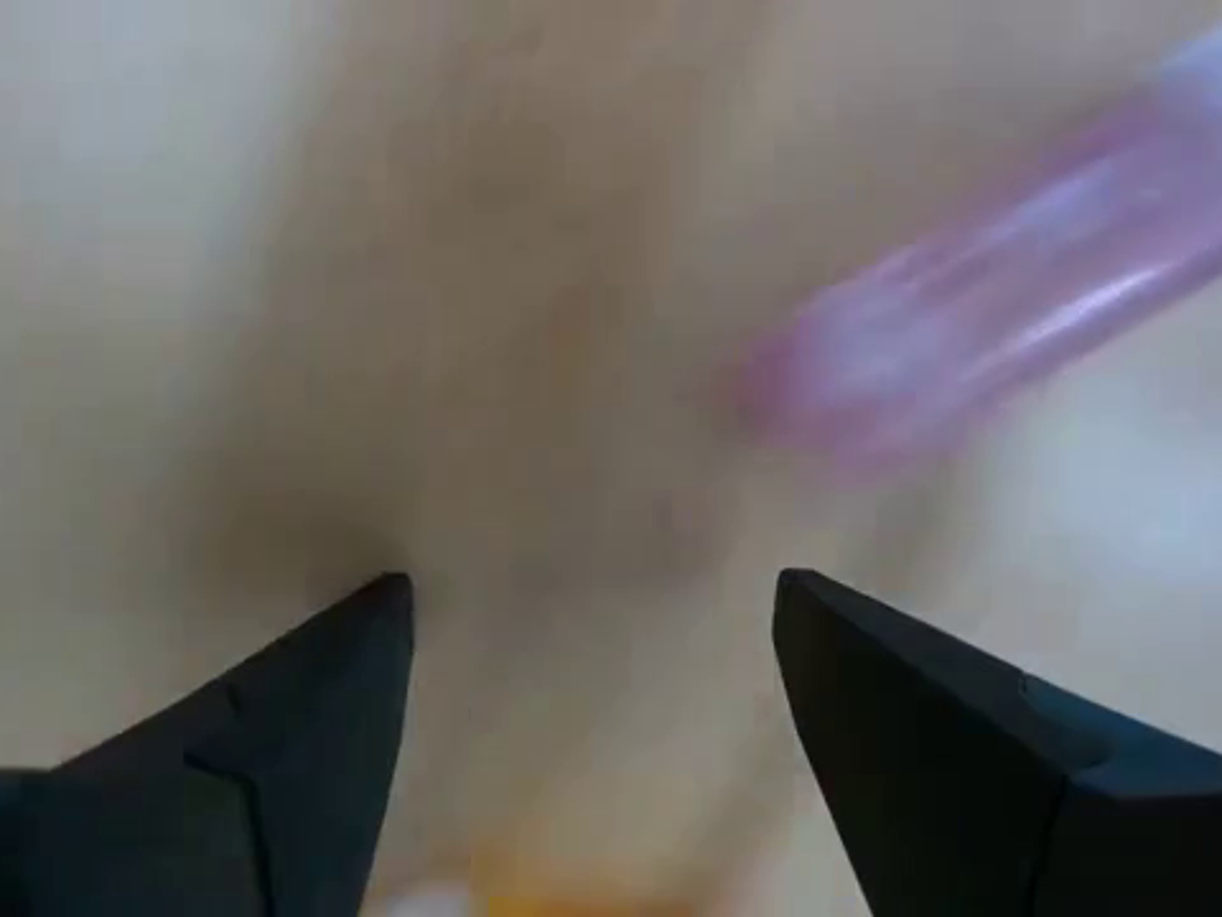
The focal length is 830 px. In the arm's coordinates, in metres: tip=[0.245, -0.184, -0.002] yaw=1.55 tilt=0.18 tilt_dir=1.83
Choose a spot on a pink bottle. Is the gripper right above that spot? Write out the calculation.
Pink bottle: at (1179, 189)
Where the gripper would land: (582, 589)
Offset right in the picture ≈ 0.082 m
Offset up in the picture ≈ 0.053 m
Picture right, in the arm's axes = (cos(yaw), sin(yaw)) = (cos(1.55), sin(1.55)) = (0.021, 1.000)
Picture up, in the arm's axes = (-sin(yaw), cos(yaw)) = (-1.000, 0.021)
Move = offset right · picture right + offset up · picture up = 0.082 · (0.021, 1.000) + 0.053 · (-1.000, 0.021) = (-0.051, 0.083) m
Target = tip + move = (0.245, -0.184) + (-0.051, 0.083) = (0.194, -0.101) m
Length of the move = √((-0.051)² + 0.083²) = 0.097 m
Lined up (within 0.02 m)? 0.097 ≥ 0.02, so no
